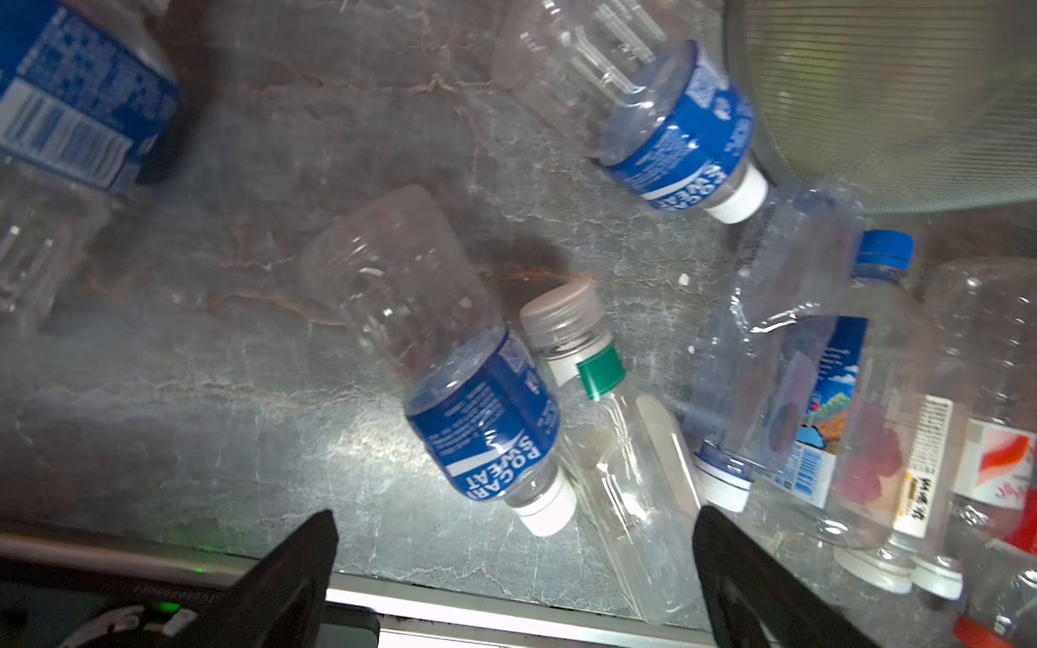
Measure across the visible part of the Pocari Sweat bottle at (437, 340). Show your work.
Real span ≈ 17.9 cm
Edges: (351, 213), (562, 526)
Span in pixels = √((562 - 351)² + (526 - 213)²) = 377 px
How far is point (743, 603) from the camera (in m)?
0.077
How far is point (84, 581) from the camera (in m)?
0.168
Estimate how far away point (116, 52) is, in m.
0.119
